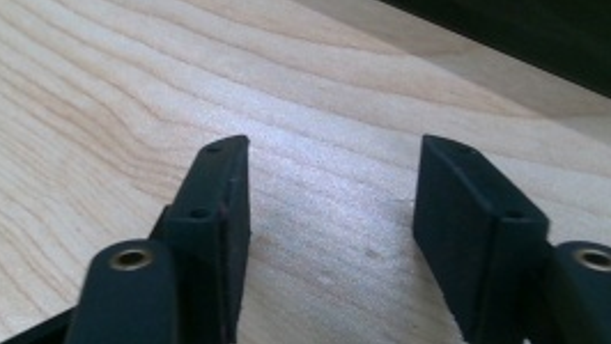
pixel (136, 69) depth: 139mm
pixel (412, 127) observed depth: 124mm
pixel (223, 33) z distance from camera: 144mm
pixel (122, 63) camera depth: 140mm
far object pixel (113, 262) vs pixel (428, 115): pixel (428, 115)
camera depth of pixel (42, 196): 121mm
